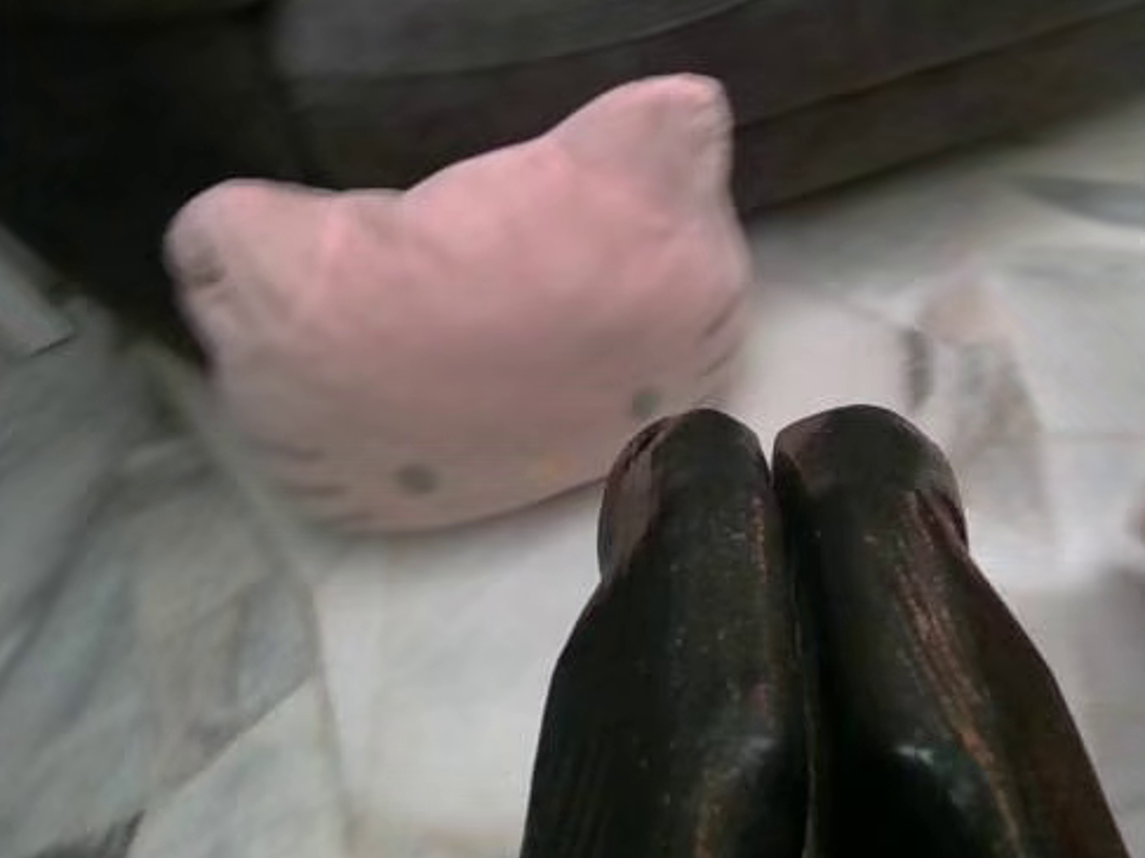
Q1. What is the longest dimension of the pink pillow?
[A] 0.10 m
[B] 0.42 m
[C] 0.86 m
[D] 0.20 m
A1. B

